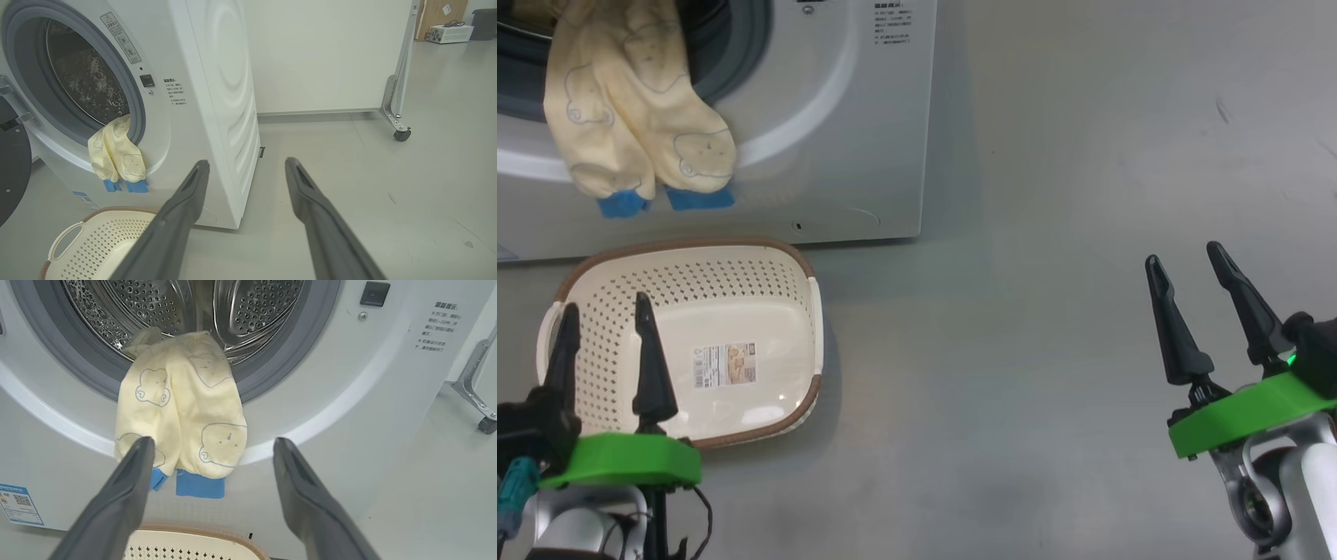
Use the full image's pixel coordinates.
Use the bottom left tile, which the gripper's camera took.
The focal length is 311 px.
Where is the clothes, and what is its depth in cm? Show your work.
Location: (182, 415)
Opposite edges: (118, 400), (242, 407)
Size in pixels = sqrt((242 - 118)^2 + (407 - 400)^2) = 124 px
True size ≈ 14.3 cm
Distance from the camera = focal length * true size / size in pixels = 311 * 14.3 / 124 = 35.9 cm
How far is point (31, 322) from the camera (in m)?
0.327
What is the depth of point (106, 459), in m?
0.414
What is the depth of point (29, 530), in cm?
55.6
